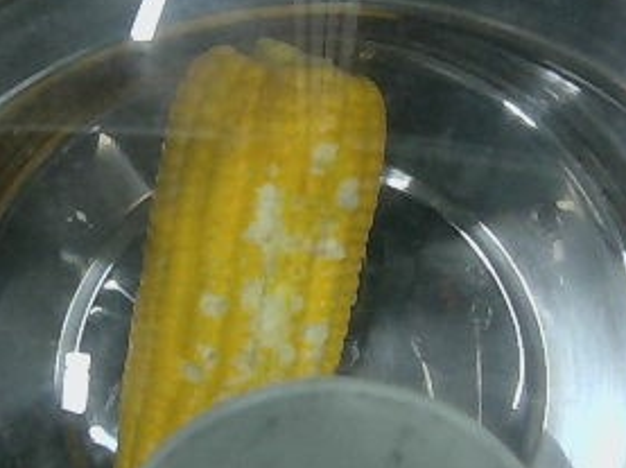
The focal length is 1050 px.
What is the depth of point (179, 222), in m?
0.238
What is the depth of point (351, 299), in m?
0.248
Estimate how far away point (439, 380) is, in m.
0.292
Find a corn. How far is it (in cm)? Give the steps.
Position in the image: (265, 193)
Edges: (144, 257), (353, 297)
Apparent span = √((353 − 144)² + (297 − 257)²) = 213 px
Physical span ≈ 4.9 cm
Distance = focal length × physical span / apparent span = 1050 × 4.9 / 213 = 24.2 cm
